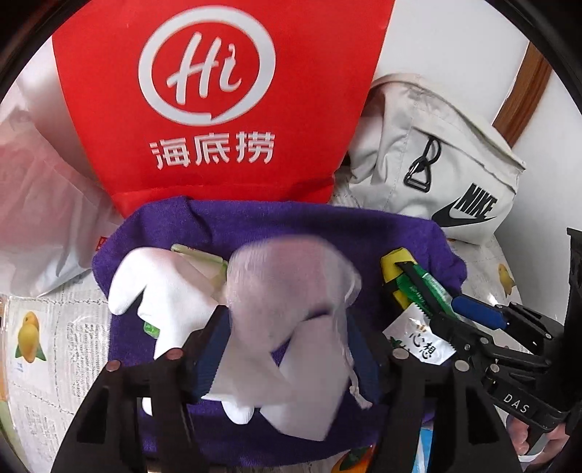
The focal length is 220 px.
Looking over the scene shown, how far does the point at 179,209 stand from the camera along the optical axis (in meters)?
0.178

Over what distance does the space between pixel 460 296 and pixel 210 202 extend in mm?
245

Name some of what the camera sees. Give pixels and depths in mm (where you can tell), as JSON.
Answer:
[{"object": "beige Nike bag", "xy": [437, 160], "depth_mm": 187}, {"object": "red paper bag", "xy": [218, 102], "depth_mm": 114}, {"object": "white glove", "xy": [164, 287], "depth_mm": 113}, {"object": "purple towel", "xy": [291, 229], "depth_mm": 218}, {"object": "white mesh drawstring pouch", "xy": [291, 291]}, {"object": "white plastic bag", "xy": [36, 204]}]

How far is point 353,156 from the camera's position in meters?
0.222

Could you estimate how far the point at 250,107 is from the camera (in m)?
0.122

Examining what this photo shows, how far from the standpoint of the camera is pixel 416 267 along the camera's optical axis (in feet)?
0.648

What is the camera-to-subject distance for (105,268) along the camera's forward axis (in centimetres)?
13.7

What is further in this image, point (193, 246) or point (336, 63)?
point (193, 246)

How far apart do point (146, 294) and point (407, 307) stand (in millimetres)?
198

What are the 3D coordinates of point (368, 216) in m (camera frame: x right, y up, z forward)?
(0.083, 0.038, 0.217)

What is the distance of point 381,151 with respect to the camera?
207 millimetres

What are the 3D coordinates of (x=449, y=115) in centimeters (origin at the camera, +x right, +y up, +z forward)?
(17.3, 14.7, 15.8)

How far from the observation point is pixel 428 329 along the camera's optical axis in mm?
153

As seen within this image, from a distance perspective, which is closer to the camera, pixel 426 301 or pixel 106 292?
pixel 106 292

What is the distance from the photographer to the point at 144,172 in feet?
0.494

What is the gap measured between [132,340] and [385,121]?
0.302 m

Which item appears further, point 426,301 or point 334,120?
point 426,301

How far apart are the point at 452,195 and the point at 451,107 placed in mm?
104
